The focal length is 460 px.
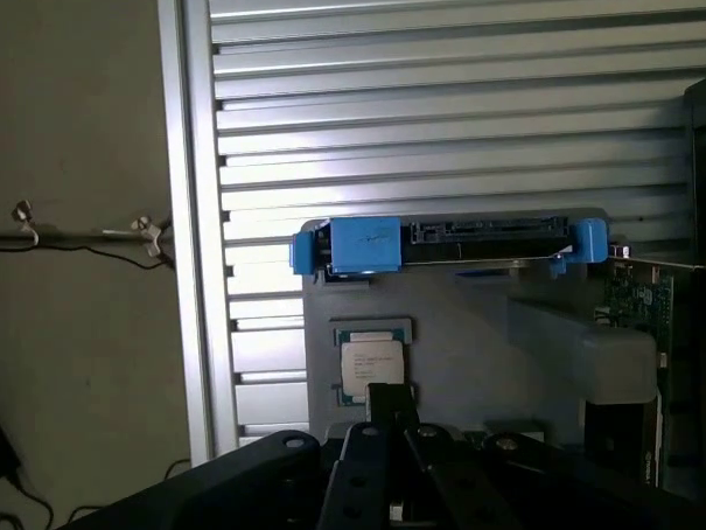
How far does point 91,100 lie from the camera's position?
1170 millimetres

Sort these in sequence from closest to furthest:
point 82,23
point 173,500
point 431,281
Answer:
point 173,500
point 431,281
point 82,23

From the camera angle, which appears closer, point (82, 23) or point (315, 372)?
point (315, 372)

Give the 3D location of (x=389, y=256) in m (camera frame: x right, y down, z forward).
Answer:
(0.013, -0.003, 0.169)

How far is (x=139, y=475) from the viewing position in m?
1.20

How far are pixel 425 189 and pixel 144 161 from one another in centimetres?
104.1

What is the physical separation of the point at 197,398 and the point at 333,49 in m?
0.27

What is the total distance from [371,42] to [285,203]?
129mm

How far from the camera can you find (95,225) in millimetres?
1182

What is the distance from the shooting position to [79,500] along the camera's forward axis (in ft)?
3.97

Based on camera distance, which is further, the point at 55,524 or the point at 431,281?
the point at 55,524

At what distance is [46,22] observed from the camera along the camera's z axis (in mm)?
1174

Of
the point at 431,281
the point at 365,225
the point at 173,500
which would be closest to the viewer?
the point at 173,500

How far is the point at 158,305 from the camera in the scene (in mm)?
1175

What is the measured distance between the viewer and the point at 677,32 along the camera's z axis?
0.32 meters

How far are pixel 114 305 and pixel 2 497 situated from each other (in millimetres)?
623

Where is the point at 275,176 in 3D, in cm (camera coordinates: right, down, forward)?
(-5.5, -6.3, 33.0)

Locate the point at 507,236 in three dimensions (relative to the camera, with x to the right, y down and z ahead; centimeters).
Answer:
(5.8, -1.1, 17.4)

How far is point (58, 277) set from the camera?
1192mm

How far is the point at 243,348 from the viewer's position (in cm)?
33.4

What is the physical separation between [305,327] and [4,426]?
1.33 meters

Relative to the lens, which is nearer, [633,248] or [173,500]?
[173,500]

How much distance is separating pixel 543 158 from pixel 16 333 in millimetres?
1380
